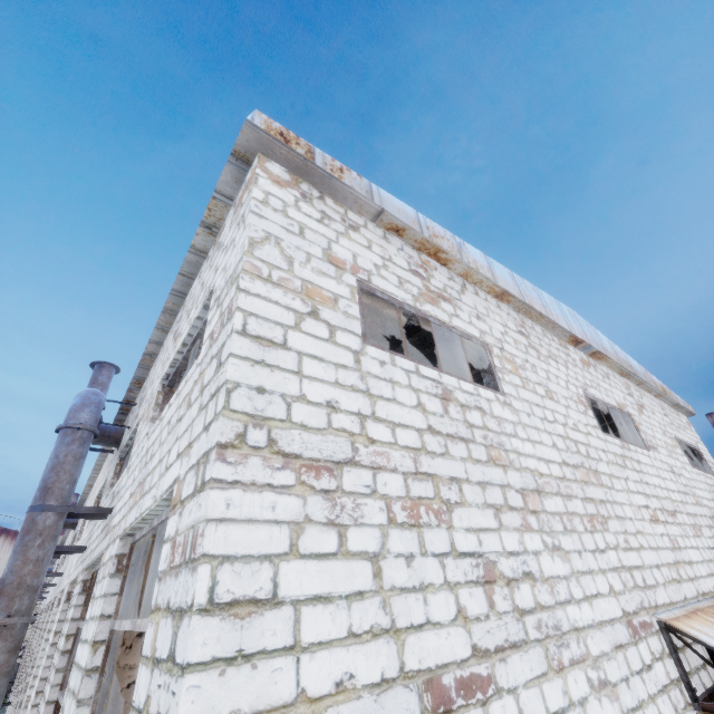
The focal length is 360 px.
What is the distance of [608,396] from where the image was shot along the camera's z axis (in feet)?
30.2

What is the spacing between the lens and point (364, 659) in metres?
2.45

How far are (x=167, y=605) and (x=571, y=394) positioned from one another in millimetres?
7864

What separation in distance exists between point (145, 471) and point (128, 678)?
9.39 feet

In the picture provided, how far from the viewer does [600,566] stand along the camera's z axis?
4.92m

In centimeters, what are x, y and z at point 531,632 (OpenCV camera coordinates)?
(173, 272, 353)

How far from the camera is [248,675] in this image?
6.66ft

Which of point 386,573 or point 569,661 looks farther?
point 569,661

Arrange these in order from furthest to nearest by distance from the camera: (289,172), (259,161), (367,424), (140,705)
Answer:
(289,172), (259,161), (367,424), (140,705)

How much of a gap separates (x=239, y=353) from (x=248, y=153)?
3.23m

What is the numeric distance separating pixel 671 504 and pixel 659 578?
302 cm

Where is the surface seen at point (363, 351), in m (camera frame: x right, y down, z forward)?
(0.07, -0.06, 4.06)

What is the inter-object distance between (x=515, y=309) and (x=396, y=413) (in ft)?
17.8

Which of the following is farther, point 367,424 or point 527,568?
point 527,568

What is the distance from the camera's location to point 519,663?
10.6 ft

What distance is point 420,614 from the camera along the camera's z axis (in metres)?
2.88

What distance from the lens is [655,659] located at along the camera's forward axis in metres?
4.61

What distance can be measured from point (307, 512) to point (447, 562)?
1538mm

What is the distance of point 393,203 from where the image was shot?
595 cm

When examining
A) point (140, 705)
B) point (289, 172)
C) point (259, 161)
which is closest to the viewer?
point (140, 705)

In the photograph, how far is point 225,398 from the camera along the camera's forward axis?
277 centimetres

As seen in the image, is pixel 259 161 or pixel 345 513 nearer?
pixel 345 513

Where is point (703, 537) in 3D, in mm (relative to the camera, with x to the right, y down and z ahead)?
(8051, 4187, 8297)
